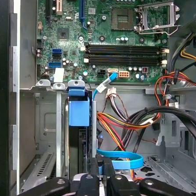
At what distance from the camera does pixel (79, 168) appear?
184 millimetres.
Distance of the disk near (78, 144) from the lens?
184 millimetres.
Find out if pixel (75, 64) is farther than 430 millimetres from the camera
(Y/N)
N.
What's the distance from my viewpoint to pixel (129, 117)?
297 millimetres.
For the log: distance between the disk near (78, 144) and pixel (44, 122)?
164 millimetres.
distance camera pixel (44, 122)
325 millimetres.
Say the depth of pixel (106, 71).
320 millimetres.
